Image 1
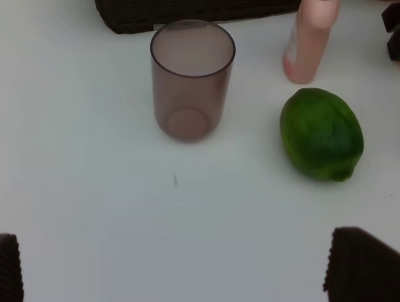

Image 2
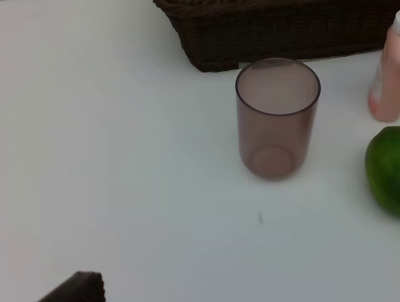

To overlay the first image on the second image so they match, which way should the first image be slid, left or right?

right

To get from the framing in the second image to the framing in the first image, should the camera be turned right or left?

right

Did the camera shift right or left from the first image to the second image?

left

